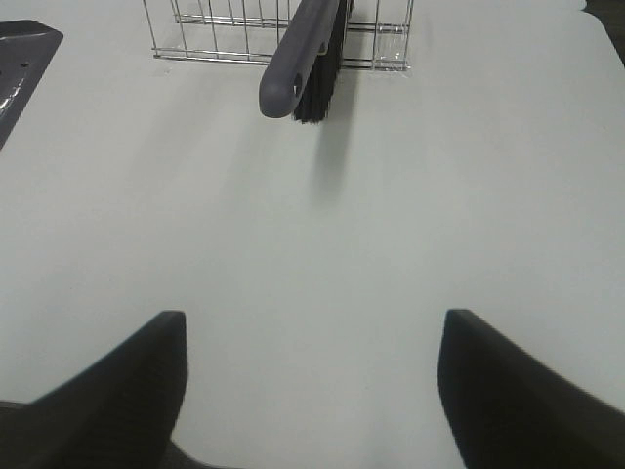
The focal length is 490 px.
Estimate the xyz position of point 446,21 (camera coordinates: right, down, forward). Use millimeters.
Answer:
(171, -250, 628)

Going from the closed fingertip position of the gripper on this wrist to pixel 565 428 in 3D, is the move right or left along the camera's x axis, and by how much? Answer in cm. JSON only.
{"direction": "right", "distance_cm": 3.5}

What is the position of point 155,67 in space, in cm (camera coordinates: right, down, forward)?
(-18.2, -17.4, 57.2)

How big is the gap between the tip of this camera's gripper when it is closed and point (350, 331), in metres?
0.254

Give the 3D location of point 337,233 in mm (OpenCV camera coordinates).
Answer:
(21, 13, 423)

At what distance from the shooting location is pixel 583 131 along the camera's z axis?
502 millimetres

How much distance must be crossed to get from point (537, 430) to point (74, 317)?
0.370m

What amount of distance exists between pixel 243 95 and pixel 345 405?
0.350 meters

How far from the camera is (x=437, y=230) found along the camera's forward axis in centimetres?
42.5

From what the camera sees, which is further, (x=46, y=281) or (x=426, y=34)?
(x=426, y=34)

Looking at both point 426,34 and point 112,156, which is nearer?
point 112,156

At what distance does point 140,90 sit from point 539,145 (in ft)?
1.400

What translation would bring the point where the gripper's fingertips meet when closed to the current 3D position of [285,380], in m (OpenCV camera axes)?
(-0.019, 0.083, 0.224)

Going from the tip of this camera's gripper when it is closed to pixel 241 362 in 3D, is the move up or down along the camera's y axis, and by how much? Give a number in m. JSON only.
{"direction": "down", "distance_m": 0.073}

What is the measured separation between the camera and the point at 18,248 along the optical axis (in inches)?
16.28

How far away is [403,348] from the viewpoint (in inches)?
14.12

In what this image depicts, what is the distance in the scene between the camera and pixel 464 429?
0.350 ft

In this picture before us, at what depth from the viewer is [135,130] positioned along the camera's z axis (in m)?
0.505

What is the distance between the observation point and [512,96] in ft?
1.762

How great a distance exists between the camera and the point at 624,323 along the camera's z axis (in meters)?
0.371

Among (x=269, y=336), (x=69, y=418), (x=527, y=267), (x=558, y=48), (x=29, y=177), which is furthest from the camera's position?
(x=558, y=48)

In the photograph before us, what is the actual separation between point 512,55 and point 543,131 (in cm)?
13.2

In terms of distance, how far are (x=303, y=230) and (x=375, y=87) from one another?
21.5 centimetres

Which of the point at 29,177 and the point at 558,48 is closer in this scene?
the point at 29,177

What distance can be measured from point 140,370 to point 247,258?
0.317 meters

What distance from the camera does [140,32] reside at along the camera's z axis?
0.617m

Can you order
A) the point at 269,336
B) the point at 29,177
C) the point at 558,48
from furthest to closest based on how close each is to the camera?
1. the point at 558,48
2. the point at 29,177
3. the point at 269,336
